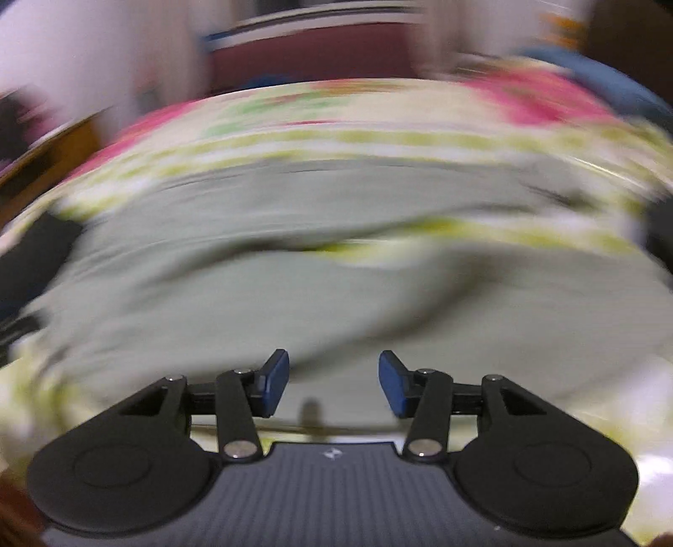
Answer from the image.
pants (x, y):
x=336, y=303
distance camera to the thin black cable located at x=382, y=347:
Not in frame
